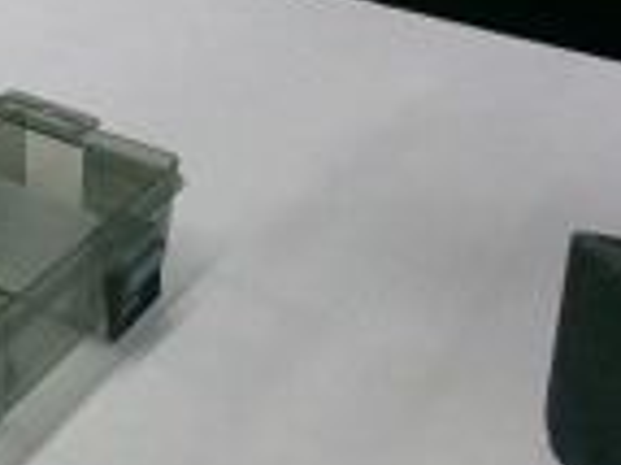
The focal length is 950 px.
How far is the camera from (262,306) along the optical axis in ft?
1.028

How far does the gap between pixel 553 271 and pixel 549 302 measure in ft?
0.071

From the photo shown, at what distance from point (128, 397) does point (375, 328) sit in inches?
3.47

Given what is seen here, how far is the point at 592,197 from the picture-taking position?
414 millimetres

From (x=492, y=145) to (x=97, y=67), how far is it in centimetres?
18.7

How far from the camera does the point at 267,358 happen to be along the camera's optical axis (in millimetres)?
292

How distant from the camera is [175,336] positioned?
0.293 meters

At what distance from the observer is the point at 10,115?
322 mm

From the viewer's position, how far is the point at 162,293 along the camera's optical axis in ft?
1.016

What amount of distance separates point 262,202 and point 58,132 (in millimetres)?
88

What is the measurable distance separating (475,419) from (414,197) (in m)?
0.123

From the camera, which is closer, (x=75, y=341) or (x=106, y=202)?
(x=75, y=341)

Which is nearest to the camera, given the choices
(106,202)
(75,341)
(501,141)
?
(75,341)

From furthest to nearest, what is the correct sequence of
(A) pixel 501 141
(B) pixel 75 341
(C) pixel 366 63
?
(C) pixel 366 63 > (A) pixel 501 141 > (B) pixel 75 341

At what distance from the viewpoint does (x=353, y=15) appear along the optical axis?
0.562 metres

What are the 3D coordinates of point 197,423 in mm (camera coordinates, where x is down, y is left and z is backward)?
(53, 32, -264)

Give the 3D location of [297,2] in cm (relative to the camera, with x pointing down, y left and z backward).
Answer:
(-13.7, 1.0, -56.9)

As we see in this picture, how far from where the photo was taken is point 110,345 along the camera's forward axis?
0.283 m

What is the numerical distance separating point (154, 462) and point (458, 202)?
0.190 meters

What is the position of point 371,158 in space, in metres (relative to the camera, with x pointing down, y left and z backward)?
(-0.032, -0.024, -0.413)

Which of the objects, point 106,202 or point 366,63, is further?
point 366,63

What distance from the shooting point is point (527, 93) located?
1.639ft
